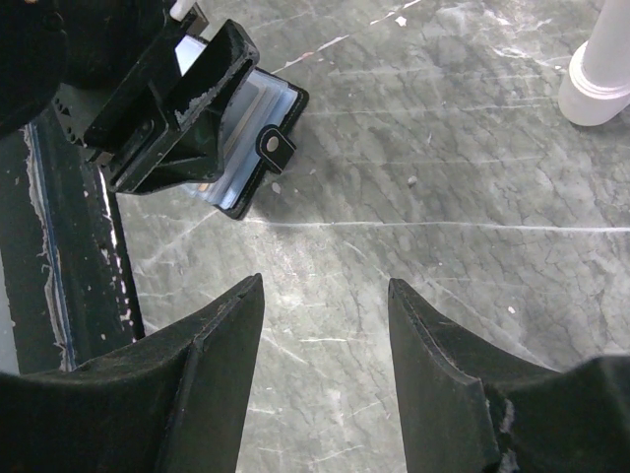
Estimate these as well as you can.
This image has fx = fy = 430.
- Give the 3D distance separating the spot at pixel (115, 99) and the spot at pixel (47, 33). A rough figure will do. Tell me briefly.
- Best guess: 10 centimetres.
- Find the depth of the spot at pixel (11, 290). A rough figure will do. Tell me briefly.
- 37 centimetres.
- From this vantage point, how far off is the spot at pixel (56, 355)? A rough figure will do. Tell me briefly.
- Around 35 centimetres.
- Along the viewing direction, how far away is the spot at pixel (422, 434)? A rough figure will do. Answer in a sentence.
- Its depth is about 8 centimetres.
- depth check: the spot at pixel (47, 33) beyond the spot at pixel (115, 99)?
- No
